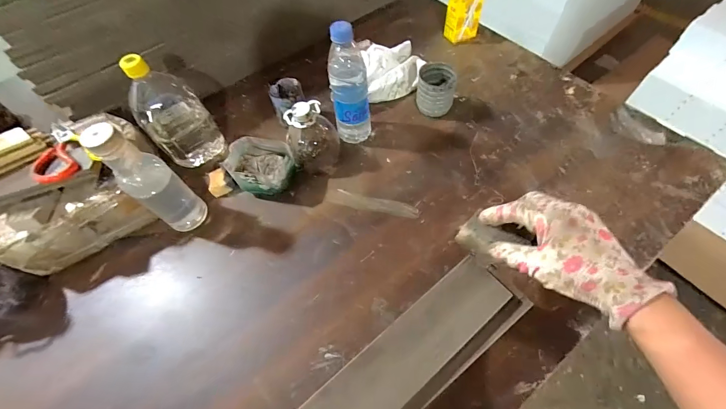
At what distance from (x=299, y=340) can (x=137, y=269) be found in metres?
0.300

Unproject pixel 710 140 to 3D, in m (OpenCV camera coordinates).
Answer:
(1.084, -0.201, 0.988)

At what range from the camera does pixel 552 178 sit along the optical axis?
55.1cm

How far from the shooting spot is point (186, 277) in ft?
1.691

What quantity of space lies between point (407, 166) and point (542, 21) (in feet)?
3.512

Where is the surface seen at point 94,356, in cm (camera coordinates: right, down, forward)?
(-38.4, 21.8, 47.4)

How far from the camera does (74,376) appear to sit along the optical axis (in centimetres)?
46.2

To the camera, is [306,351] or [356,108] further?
[356,108]

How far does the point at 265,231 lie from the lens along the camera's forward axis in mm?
537

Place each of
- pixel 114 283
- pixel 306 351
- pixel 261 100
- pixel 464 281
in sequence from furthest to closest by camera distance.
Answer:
1. pixel 261 100
2. pixel 114 283
3. pixel 306 351
4. pixel 464 281

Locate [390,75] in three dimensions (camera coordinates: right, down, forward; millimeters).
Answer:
(55, -256, 639)

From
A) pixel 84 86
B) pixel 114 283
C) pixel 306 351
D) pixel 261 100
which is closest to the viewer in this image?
pixel 306 351

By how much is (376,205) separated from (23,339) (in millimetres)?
579

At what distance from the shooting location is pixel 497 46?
71.9 cm

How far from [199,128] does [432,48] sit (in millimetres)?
528

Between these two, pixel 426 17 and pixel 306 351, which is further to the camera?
pixel 426 17

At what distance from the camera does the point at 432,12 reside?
787 mm

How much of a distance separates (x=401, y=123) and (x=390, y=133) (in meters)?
0.034

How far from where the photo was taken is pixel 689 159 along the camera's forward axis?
544 millimetres

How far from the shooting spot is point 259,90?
2.405 ft

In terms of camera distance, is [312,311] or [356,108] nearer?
[312,311]

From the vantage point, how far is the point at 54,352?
0.481 meters

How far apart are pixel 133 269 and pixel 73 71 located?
0.353 m
